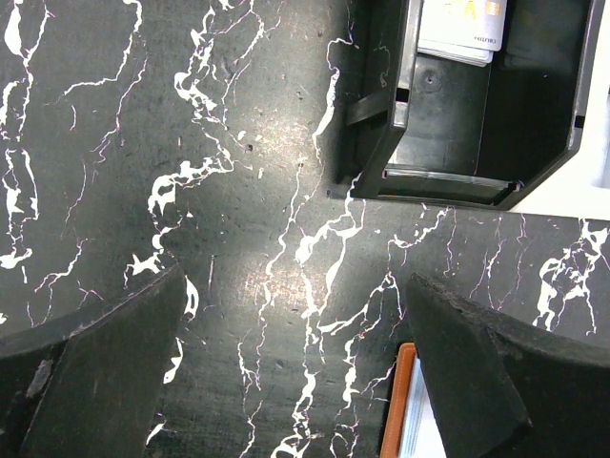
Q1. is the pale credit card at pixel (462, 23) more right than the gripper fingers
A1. Yes.

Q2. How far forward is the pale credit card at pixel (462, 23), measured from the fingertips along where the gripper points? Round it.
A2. Looks like 20 centimetres.

